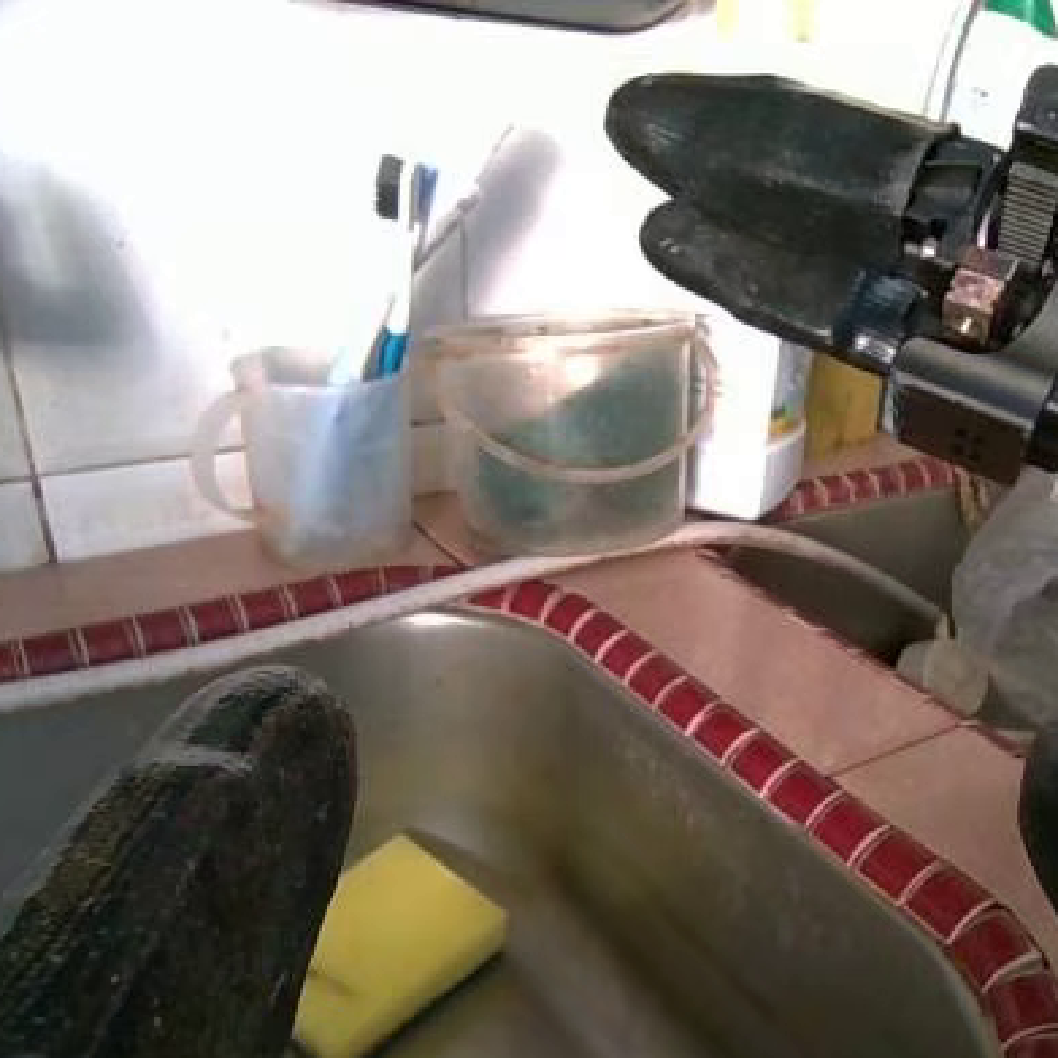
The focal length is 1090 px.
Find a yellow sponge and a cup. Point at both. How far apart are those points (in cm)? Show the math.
Yellow sponge: pixel (407, 926), depth ≈ 45.2 cm
Cup: pixel (328, 445), depth ≈ 42.8 cm
Offset in the image plane ≈ 19.8 cm
Depth offset = 45.2 − 42.8 = 2.4 cm
Straight-line distance = √(offset in the image plane² + depth offset²) = √(19.8² + 2.4²) = 19.9 cm
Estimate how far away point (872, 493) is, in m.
0.597
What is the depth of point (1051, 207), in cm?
17.9
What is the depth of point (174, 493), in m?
0.463
